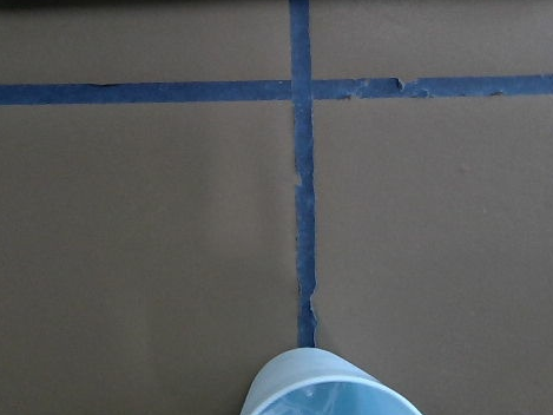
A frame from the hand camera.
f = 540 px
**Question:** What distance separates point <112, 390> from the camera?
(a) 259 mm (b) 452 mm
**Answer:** a

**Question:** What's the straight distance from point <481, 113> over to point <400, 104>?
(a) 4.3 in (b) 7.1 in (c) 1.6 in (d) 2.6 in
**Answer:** c

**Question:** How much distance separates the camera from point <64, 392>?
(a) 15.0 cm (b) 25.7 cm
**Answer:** b

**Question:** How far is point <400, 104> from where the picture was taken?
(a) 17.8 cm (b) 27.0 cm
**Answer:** b

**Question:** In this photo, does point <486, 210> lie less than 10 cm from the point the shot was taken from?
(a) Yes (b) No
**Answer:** b

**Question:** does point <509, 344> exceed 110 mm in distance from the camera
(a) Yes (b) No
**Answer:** a

